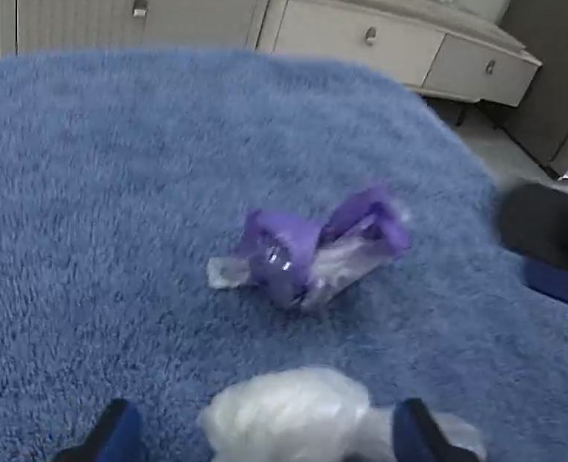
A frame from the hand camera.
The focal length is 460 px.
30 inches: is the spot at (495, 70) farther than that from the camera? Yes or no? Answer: Yes.
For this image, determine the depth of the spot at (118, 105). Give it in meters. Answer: About 0.238 meters.
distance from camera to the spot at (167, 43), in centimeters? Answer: Roughly 98.7 centimeters from the viewpoint.
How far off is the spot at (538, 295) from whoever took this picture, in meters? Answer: 0.219 meters, roughly.
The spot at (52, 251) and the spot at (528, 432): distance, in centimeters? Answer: About 20.6 centimeters, straight-line.
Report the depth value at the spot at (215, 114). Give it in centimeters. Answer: About 25.3 centimeters.
